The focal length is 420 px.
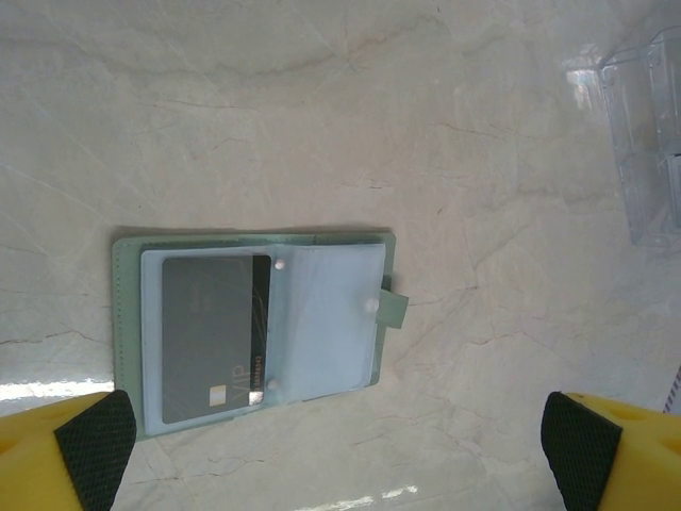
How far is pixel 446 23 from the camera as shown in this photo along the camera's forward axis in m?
0.25

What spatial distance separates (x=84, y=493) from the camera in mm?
76

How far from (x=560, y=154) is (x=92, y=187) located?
0.33m

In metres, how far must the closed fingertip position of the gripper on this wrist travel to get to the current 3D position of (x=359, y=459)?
0.23

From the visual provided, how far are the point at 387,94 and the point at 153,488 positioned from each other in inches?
9.97

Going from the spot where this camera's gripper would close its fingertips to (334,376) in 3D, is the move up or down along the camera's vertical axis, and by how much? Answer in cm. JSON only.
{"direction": "down", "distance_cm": 3.7}

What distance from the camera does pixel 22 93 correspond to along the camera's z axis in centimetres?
15.8

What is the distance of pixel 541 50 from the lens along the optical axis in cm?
29.4

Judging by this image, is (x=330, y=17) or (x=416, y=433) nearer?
(x=330, y=17)

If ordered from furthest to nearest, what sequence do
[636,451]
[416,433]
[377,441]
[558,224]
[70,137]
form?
[558,224], [416,433], [377,441], [70,137], [636,451]

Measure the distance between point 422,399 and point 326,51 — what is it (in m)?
0.25

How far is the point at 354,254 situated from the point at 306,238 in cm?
3.0

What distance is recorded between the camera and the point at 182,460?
22.8 cm

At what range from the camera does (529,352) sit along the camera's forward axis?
378 millimetres

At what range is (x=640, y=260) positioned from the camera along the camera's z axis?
44.8 cm

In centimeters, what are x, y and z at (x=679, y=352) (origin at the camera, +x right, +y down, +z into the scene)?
(47.6, 13.2, 57.0)

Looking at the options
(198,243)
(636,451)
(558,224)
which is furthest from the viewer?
(558,224)

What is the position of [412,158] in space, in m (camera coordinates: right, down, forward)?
(0.048, -0.061, 0.259)

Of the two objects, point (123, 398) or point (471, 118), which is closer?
point (123, 398)

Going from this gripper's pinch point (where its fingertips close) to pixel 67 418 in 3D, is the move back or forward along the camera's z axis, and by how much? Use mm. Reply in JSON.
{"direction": "back", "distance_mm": 18}

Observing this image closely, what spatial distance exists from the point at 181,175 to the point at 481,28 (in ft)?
0.68

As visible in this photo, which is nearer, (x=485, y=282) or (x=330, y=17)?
(x=330, y=17)

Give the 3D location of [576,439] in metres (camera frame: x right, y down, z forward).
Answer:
(0.048, 0.036, 0.081)

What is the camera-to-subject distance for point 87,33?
16.3cm

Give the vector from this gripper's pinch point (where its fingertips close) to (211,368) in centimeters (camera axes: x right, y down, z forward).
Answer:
(-6.4, 2.2, 12.1)

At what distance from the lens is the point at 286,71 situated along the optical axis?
0.21m

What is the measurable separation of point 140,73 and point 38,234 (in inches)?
3.13
